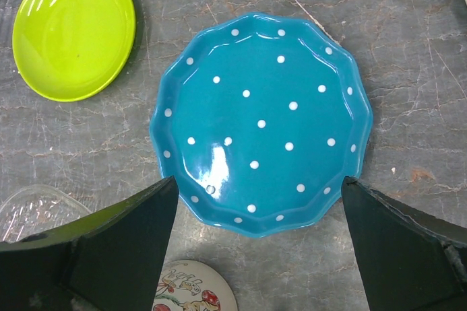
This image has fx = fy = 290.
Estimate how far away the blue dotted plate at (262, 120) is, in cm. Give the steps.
Actual size ~ 19.1 cm
Opposite edges: (189, 207), (332, 41)
Size in pixels = sqrt((332 - 189)**2 + (207 - 41)**2) = 219 px
Depth = focal length * actual size / size in pixels = 290 * 19.1 / 219 = 25.3 cm
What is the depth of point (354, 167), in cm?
23.8
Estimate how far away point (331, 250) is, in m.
0.258
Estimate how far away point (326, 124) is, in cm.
25.6
